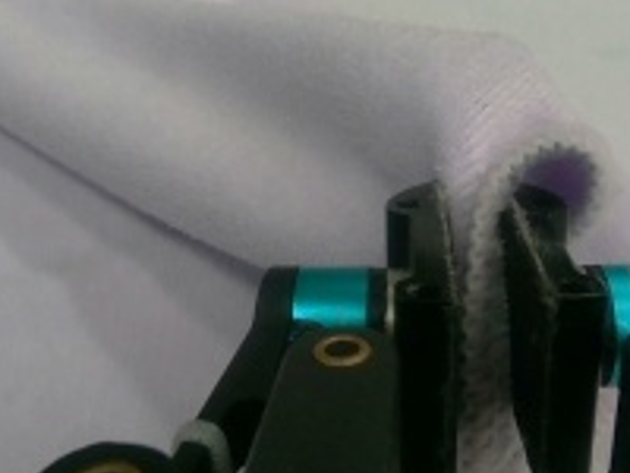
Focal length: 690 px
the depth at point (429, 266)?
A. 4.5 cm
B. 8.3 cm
B. 8.3 cm
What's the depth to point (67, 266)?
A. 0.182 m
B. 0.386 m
A. 0.182 m
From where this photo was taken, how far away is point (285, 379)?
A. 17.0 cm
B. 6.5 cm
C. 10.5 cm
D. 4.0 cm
B. 6.5 cm
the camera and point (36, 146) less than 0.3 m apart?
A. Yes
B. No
A. Yes
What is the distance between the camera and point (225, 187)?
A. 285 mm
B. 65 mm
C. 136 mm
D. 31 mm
C. 136 mm
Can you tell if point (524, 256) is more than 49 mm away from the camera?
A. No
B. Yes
B. Yes
